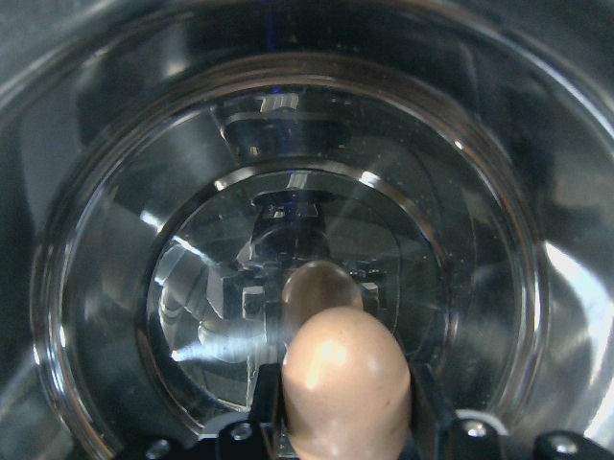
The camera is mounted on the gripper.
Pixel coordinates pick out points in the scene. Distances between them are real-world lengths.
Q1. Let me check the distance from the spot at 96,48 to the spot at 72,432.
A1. The distance from the spot at 96,48 to the spot at 72,432 is 13.9 centimetres.

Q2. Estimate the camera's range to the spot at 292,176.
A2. The spot at 292,176 is at a depth of 17.1 centimetres.

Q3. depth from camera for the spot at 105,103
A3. From the lens, the spot at 105,103 is about 14.1 centimetres away.

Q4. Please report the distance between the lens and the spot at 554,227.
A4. From where the picture was taken, the spot at 554,227 is about 16.9 centimetres away.

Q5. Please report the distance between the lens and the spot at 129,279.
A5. In camera coordinates, the spot at 129,279 has a depth of 16.7 centimetres.

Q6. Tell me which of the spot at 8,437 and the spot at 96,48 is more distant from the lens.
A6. Checking the spot at 8,437 against the spot at 96,48, the farther from the camera turns out to be the spot at 8,437.

